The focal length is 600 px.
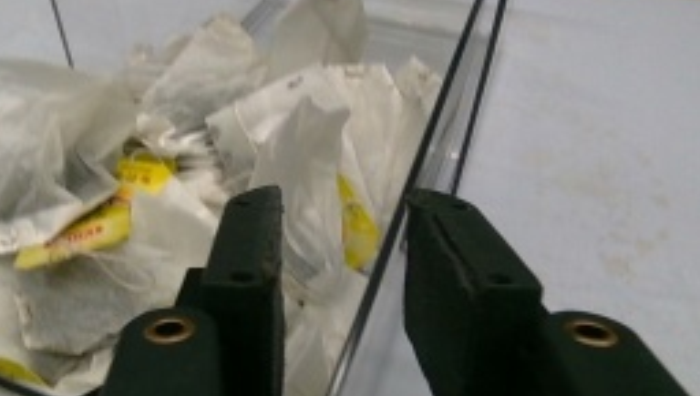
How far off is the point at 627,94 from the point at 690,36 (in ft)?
0.299

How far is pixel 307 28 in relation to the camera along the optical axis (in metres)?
0.185

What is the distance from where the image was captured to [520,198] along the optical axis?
0.867ft

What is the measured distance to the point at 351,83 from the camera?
0.178 m

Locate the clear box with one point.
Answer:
(482, 42)

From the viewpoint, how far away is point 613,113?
0.318 meters

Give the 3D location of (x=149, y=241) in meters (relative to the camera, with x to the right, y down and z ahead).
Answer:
(-0.049, 0.011, 0.141)

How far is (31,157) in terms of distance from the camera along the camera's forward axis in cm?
14.6

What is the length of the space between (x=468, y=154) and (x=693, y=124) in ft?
0.398

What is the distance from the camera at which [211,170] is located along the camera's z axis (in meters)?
0.181

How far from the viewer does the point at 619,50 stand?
369mm

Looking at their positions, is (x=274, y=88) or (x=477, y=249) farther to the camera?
(x=274, y=88)

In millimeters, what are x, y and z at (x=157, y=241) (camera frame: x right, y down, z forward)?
(-47, 11, 141)

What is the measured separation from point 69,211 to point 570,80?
0.281 meters

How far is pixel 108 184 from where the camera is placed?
154 millimetres

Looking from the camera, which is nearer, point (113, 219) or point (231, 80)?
point (113, 219)

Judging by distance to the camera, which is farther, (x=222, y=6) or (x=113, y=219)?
(x=222, y=6)
